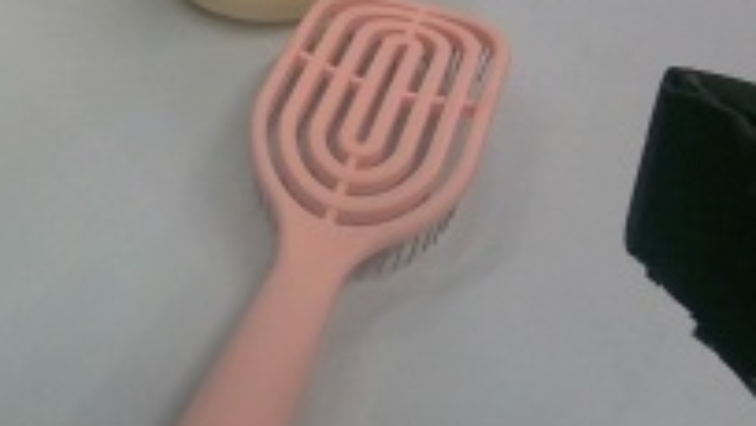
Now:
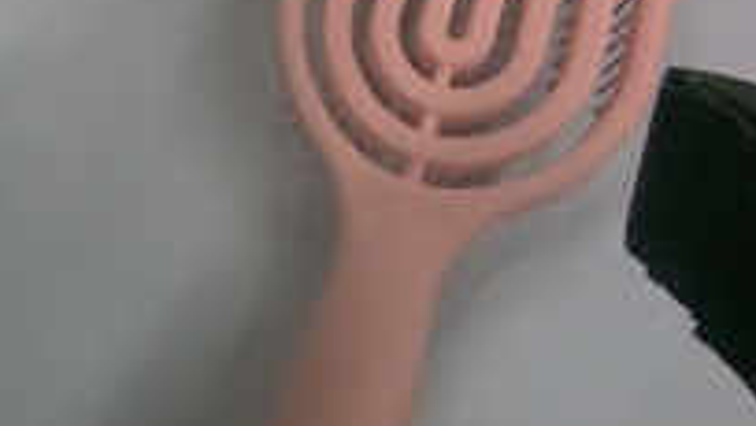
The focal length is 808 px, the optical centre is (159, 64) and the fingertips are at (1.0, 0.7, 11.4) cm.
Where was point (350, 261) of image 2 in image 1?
[280, 271]
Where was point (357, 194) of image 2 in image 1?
[292, 228]
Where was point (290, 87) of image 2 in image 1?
[256, 168]
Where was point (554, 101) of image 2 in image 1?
[415, 178]
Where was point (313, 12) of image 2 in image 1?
[272, 123]
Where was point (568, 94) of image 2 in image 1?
[423, 175]
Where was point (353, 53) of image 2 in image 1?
[296, 146]
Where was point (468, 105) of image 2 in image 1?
[366, 178]
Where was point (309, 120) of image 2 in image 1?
[266, 184]
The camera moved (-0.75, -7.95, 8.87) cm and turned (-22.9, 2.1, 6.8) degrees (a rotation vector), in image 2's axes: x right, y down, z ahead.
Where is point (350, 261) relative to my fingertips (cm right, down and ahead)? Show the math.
Same point in image 1: (280, 271)
Lens distortion: small
Without the rotation = (280, 271) rotated by (22.9, -2.1, -6.8) degrees = (252, -70)
Shift in y = -70 - 261 = -331 px
Pixels from centre = -70 - 64 = -134 px
Depth = (focal length × move down - pixels from centre × move ahead) / shift = (808 × (-7.95) - (-134) × 8.87) / (-331) = (-6423.6 - (-1188.58)) / (-331) = -5235.02 / (-331) = 15.8 cm
Right of the camera = (x - centre x) × depth / focal length = (350 - 159) × 15.8 / 808 = 3.7 cm
Down from the camera = (y - centre y) × depth / focal length = (261 - 64) × 15.8 / 808 = 3.9 cm
From the fingertips = (right, down, depth) - fingertips = (3.7, 3.9, 15.8) - (1.0, 0.7, 11.4) = (2.7, 3.2, 4.4) cm
Between the fingers? no
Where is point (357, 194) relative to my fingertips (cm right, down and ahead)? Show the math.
Same point in image 1: (292, 228)
Lens distortion: small
Without the rotation = (292, 228) rotated by (22.9, -2.1, -6.8) degrees = (261, -114)
Shift in y = -114 - 194 = -308 px
Pixels from centre = -114 - 64 = -178 px
Depth = (focal length × move down - pixels from centre × move ahead) / shift = (808 × (-7.95) - (-178) × 8.87) / (-308) = (-6423.6 - (-1578.86)) / (-308) = -4844.74 / (-308) = 15.7 cm
Right of the camera = (x - centre x) × depth / focal length = (357 - 159) × 15.7 / 808 = 3.8 cm
Down from the camera = (y - centre y) × depth / focal length = (194 - 64) × 15.7 / 808 = 2.5 cm
From the fingertips = (right, down, depth) - fingertips = (3.8, 2.5, 15.7) - (1.0, 0.7, 11.4) = (2.8, 1.8, 4.3) cm
Between the fingers? no
